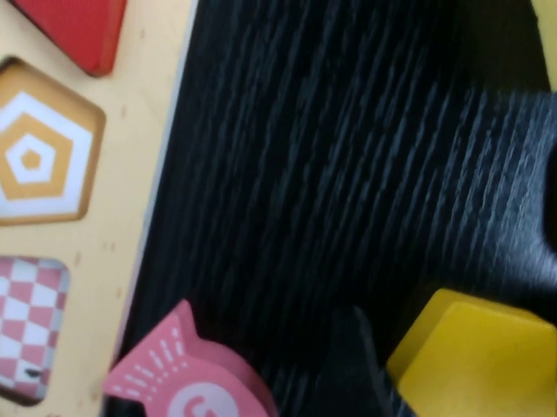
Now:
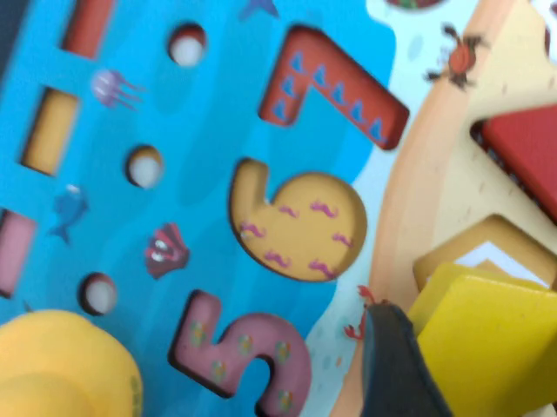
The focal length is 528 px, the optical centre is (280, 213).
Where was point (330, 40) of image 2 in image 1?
out of view
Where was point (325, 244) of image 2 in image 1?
out of view
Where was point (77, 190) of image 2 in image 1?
out of view
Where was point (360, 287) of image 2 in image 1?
out of view
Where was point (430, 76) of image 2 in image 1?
out of view
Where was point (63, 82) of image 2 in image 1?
out of view
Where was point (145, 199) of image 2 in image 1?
out of view
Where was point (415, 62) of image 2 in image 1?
out of view
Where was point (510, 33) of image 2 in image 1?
out of view
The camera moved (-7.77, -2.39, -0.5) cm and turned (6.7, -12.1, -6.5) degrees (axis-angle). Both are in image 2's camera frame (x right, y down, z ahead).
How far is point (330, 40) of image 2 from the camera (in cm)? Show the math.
Same point in image 1: out of view, so can't triangulate
Depth ~ 13.7 cm
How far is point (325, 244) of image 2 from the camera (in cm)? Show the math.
Same point in image 1: out of view, so can't triangulate
Depth ~ 13.5 cm
